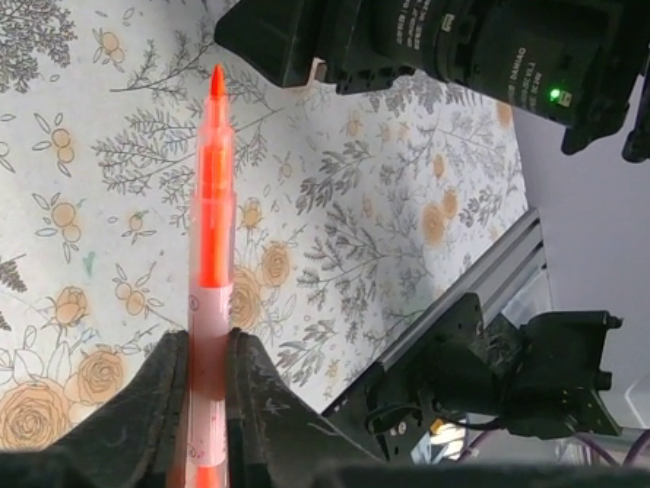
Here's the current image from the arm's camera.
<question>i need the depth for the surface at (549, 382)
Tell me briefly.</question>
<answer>I'd estimate 47.0 centimetres.</answer>
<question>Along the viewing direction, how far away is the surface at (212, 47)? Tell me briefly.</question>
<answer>Somewhere near 37.4 centimetres.</answer>
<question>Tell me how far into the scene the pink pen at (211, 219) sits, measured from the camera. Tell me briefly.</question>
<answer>12.9 centimetres from the camera.</answer>
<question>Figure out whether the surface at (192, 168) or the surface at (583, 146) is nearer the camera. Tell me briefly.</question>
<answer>The surface at (583, 146) is nearer the lens.</answer>
